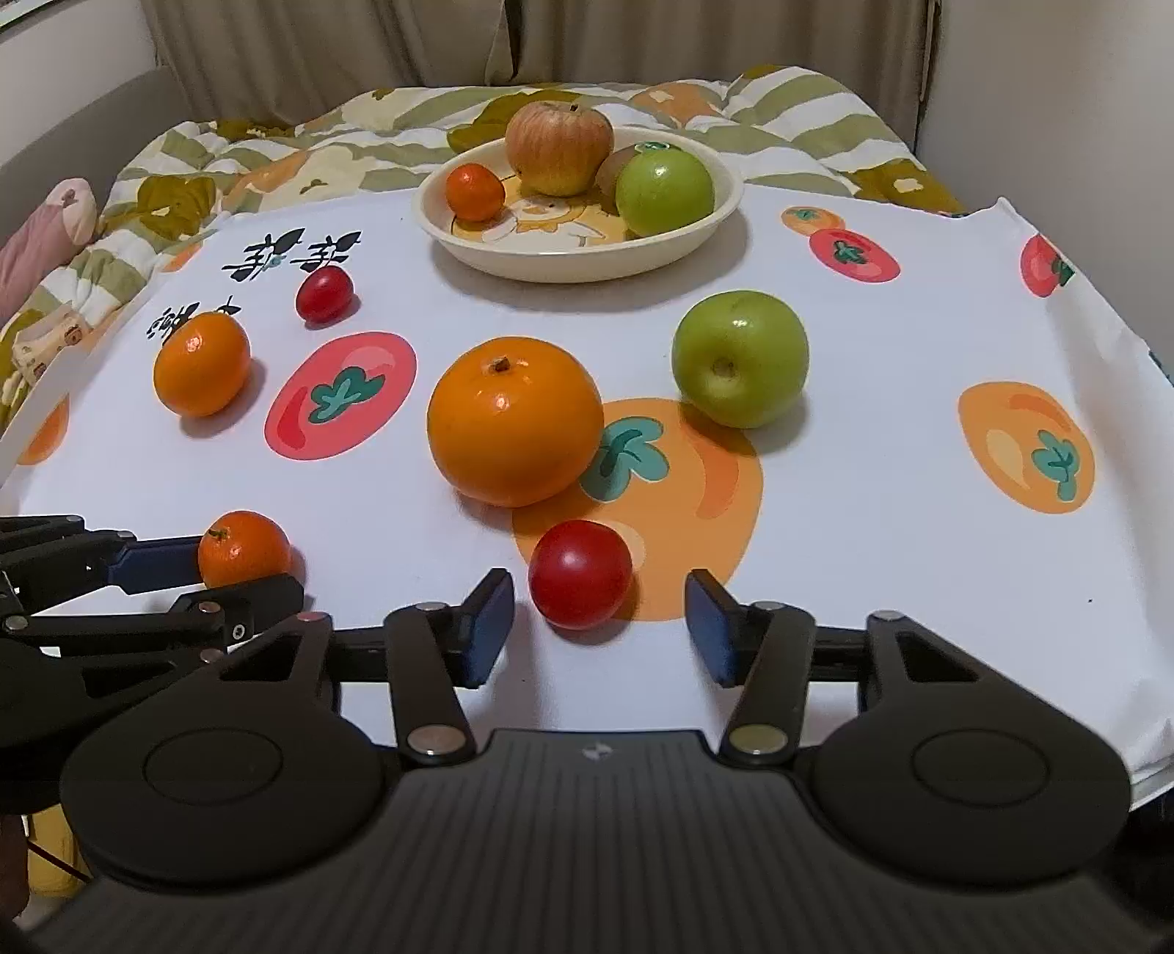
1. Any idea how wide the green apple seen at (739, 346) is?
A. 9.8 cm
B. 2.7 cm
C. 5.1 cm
C. 5.1 cm
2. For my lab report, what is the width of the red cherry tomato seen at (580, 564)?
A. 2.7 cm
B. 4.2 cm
A. 2.7 cm
